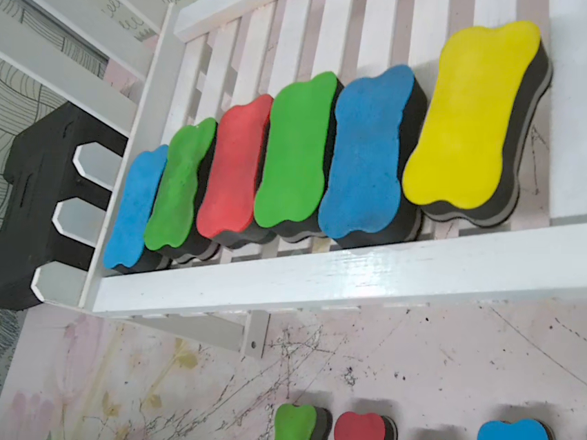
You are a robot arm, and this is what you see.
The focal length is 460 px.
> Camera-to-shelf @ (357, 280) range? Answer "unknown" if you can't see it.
~179 mm
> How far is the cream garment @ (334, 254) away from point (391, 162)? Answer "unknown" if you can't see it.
unknown
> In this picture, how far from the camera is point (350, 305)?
~184 mm
